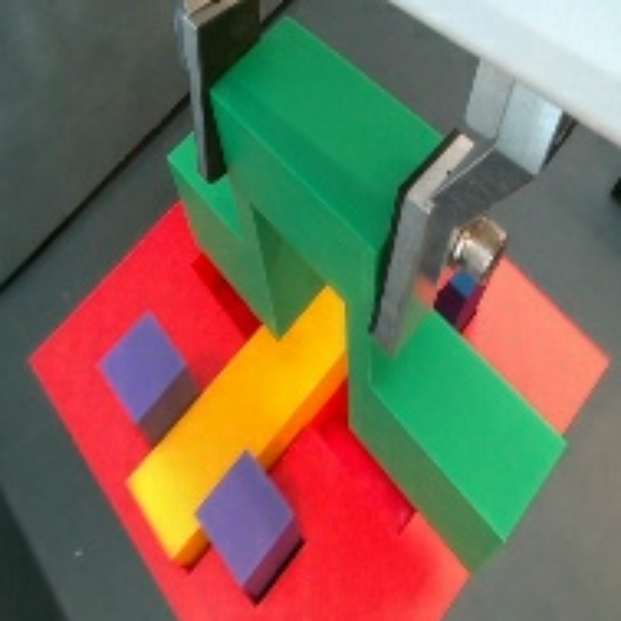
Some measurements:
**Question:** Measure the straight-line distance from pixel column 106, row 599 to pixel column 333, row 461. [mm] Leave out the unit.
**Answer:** 153

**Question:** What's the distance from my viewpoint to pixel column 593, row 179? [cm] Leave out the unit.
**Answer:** 38.3

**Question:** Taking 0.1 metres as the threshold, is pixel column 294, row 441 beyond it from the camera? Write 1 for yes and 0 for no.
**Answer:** 1

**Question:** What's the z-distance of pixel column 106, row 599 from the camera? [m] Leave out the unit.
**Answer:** 0.294

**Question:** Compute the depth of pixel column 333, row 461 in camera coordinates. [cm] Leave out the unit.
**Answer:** 26.6

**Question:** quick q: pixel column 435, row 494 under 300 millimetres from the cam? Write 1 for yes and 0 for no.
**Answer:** 1

